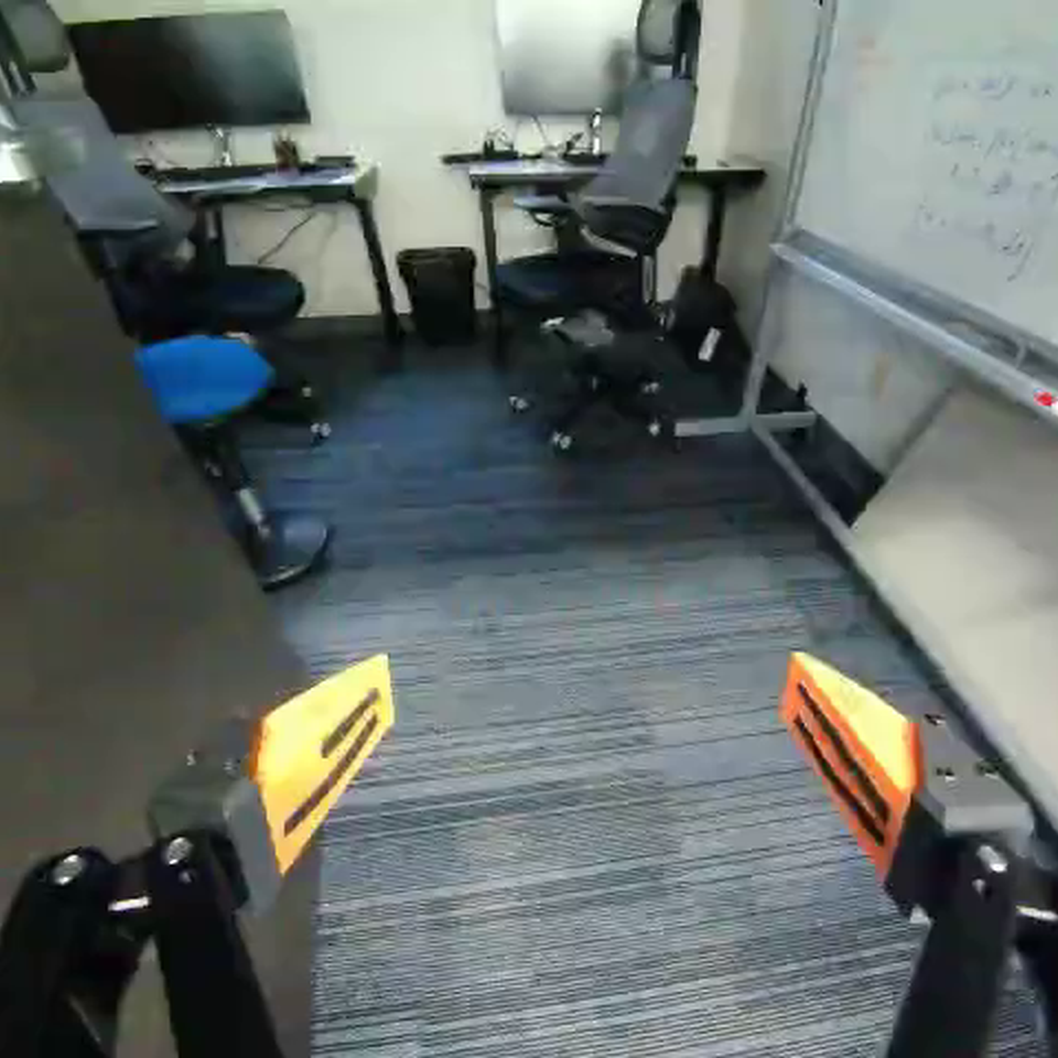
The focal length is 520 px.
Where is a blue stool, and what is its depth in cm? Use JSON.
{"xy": [201, 380], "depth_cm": 109.1}
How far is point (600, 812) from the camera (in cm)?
97.9
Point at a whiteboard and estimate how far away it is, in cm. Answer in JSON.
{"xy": [1045, 159], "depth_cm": 76.8}
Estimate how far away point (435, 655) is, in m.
1.242
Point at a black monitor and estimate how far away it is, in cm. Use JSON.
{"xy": [192, 71], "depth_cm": 197.5}
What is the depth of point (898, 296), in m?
1.114
